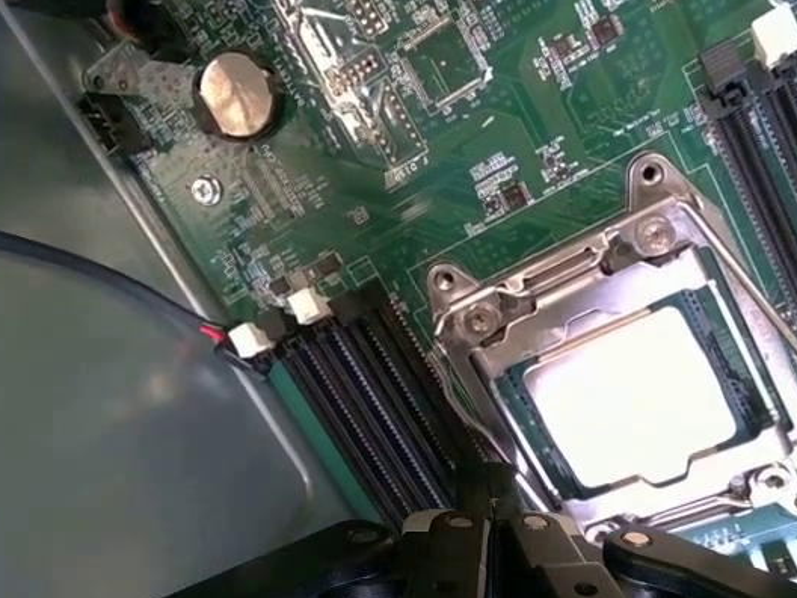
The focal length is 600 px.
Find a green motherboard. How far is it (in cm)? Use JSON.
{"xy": [467, 118], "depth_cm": 14.3}
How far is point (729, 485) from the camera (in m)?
0.154
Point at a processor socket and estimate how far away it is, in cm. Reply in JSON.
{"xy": [625, 373], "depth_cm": 14.6}
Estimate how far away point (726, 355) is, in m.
0.142
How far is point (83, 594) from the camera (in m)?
0.109
